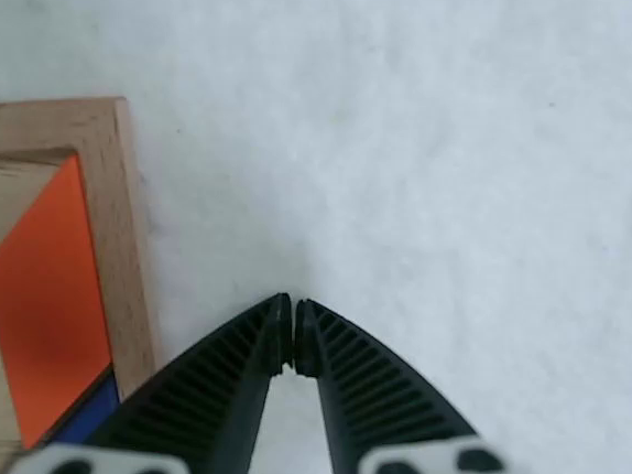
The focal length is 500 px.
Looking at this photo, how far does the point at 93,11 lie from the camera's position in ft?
0.33

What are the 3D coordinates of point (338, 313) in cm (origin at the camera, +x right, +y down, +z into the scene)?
(0.5, 1.8, 11.5)

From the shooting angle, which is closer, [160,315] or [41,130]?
[41,130]

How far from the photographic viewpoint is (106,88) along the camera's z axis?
0.10 meters

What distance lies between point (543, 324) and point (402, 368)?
0.05 metres

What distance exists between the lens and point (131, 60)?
0.341ft

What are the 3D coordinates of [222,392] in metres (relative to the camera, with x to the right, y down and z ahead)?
(-0.017, 0.028, 0.090)

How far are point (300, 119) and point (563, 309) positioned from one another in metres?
0.08

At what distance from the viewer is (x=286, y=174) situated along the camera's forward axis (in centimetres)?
11.2

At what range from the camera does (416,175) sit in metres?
0.11

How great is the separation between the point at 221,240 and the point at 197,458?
0.168 feet

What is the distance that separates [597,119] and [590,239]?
2.8 cm

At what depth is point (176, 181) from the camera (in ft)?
0.37

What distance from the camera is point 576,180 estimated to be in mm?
115

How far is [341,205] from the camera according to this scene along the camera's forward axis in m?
0.12

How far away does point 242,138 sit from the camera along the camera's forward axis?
0.11 meters

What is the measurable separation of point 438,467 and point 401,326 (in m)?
0.05

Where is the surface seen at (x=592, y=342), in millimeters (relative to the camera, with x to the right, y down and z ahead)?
(71, 27, 128)

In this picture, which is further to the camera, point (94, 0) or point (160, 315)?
point (160, 315)

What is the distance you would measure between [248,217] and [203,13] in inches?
1.72
